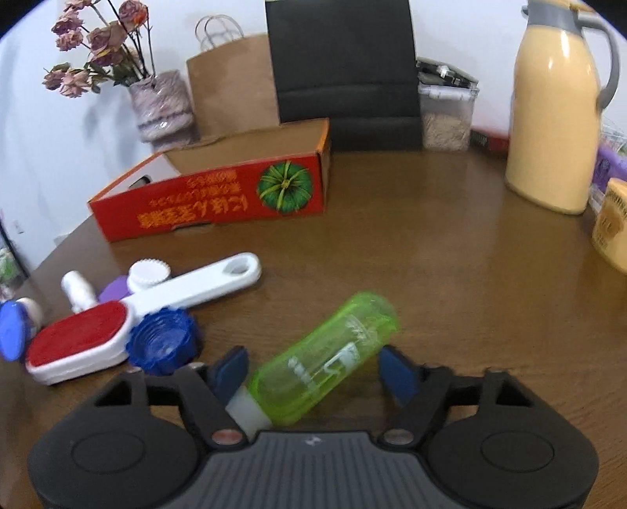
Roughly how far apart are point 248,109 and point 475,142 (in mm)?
463

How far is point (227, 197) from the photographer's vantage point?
0.976 feet

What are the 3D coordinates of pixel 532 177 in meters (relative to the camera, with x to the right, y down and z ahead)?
(0.284, -0.138, 0.283)

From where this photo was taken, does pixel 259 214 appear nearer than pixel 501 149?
Yes

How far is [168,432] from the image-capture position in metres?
0.05

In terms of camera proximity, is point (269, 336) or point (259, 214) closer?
point (269, 336)

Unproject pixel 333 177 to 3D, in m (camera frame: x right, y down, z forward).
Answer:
(0.026, -0.147, 0.388)

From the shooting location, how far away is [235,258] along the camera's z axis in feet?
0.72

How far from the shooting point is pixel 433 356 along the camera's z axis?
16.1 cm

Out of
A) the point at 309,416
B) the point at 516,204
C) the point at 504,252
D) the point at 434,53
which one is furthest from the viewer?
the point at 434,53

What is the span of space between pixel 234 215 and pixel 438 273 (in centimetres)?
22.3

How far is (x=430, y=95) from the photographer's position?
403 mm

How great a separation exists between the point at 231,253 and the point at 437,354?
0.20 meters

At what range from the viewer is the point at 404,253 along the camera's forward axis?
0.789ft

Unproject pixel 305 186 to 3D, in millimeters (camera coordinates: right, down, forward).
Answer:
(-10, -98, 286)

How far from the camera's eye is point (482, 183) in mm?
345

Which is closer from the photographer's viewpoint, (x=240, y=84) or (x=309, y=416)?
(x=309, y=416)

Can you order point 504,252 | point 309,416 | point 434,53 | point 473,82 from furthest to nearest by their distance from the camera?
point 434,53 > point 473,82 > point 504,252 > point 309,416

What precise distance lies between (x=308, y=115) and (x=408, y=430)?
522 mm

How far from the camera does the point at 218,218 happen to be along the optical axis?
0.32 meters

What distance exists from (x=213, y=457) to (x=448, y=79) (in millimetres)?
569

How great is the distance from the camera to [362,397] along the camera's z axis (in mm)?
149

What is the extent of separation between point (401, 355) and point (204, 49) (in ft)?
2.35
